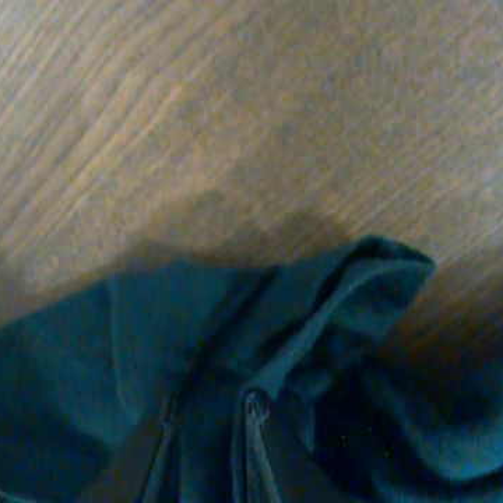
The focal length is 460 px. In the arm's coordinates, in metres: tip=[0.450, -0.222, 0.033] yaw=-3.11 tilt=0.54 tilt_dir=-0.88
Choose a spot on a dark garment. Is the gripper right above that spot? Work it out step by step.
Dark garment: at (2, 419)
Spot straight below the gripper: (238, 385)
Offset right in the image ≈ -0.075 m
Offset up in the image ≈ -0.020 m
Image right, in the arm's axes = (cos(yaw), sin(yaw)) = (cos(-3.11), sin(-3.11)) = (-1.000, -0.032)
Image up, in the arm's axes = (-sin(yaw), cos(yaw)) = (0.032, -1.000)
Move = offset right × image right + offset up × image up = -0.075 × (-1.000, -0.032) + (-0.020) × (0.032, -1.000) = (0.074, 0.022) m
New position = tip + move = (0.450, -0.222) + (0.074, 0.022) = (0.524, -0.200) m
Length of the move = √(0.074² + 0.022²) = 0.077 m
Lined up (within 0.02 m)? 0.077 ≥ 0.02, so no
